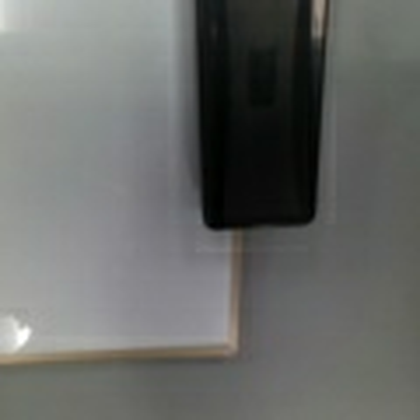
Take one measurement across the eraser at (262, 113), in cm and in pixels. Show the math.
Real size ~ 4.7 cm
Edge pixels: (201, 113), (320, 113)
Size in the image = 320 - 201 = 119 px
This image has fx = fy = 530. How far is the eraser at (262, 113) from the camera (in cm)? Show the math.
Depth = focal length * real size / size in the image = 530 * 4.7 / 119 = 20.9 cm
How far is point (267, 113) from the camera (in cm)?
20.9
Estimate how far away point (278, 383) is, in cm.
29.7
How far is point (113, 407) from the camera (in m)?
0.296
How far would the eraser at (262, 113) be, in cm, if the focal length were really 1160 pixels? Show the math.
Depth = focal length * real size / size in the image = 1160 * 4.7 / 119 = 45.8 cm
